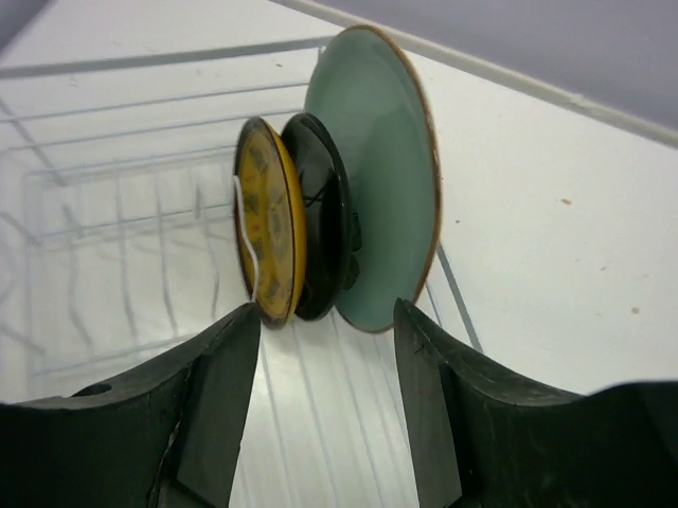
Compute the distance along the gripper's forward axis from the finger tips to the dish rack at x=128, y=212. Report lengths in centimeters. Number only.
18.6
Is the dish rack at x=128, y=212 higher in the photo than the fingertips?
yes
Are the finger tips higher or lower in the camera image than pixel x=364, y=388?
higher
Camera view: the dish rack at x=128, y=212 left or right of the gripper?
left
